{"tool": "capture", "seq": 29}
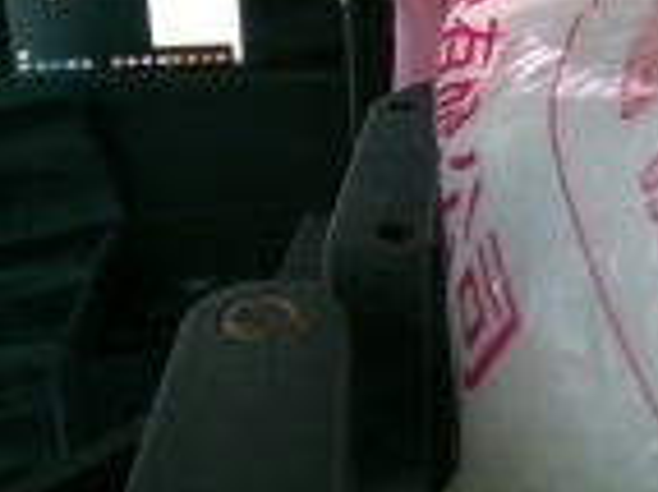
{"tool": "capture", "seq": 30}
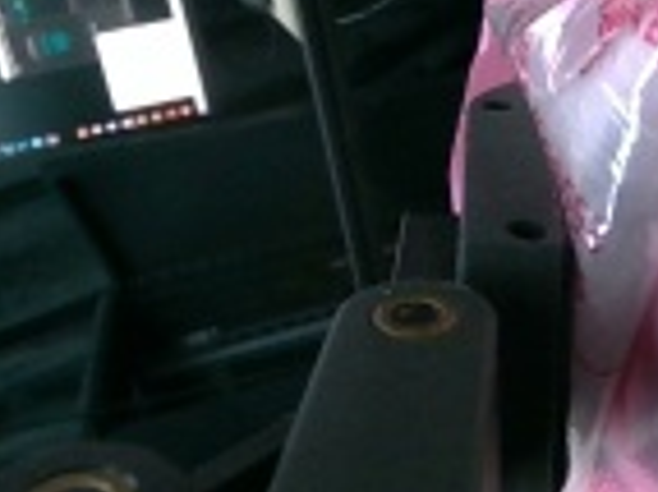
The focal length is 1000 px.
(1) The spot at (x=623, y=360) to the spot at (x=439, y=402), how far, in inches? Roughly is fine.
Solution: About 1 in, straight-line.
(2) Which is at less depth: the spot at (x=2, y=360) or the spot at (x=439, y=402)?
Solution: the spot at (x=439, y=402)
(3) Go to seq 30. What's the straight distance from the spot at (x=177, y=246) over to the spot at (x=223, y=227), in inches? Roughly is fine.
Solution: ~4 in
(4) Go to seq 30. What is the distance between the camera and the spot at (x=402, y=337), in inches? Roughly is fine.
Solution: Approximately 3 in.
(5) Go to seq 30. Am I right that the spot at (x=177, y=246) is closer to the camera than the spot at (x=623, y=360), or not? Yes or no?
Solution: No.
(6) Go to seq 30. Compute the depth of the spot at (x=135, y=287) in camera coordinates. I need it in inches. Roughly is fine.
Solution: Somewhere near 86 in.
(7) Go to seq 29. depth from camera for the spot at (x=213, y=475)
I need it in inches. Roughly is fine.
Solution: The depth is 3 in.
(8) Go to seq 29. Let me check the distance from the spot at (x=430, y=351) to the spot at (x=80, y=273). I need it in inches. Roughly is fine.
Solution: About 91 in, straight-line.
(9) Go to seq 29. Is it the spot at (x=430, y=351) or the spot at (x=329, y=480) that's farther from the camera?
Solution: The spot at (x=430, y=351) is farther.
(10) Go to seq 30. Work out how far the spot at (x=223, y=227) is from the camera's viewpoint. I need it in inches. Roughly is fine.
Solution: About 85 in from the camera.
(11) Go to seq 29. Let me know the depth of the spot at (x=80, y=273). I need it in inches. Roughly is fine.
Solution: Maybe 92 in.
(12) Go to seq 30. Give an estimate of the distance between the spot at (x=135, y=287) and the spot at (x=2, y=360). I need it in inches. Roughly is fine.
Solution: Roughly 15 in in a straight line.
